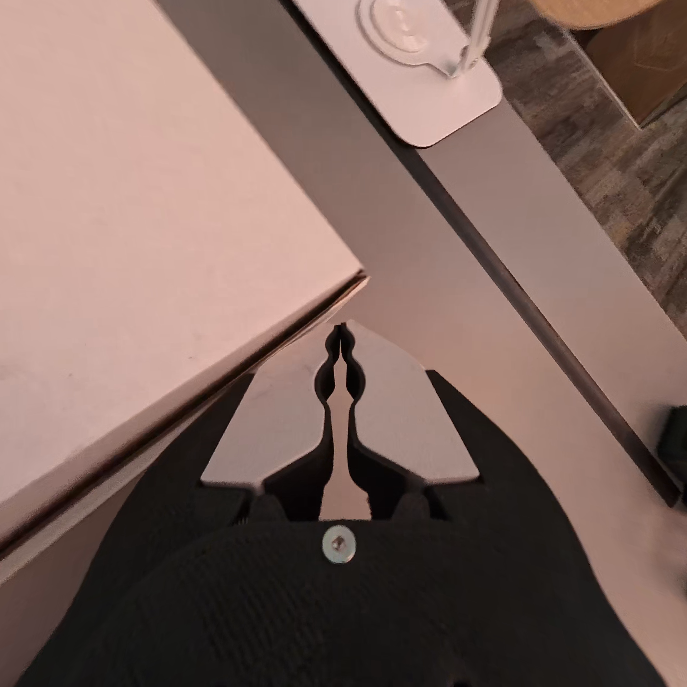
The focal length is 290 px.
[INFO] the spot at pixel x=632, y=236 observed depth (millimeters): 1536
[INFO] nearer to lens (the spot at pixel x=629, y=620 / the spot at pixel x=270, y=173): spot at pixel x=270, y=173
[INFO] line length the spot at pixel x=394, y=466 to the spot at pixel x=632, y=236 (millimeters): 2202
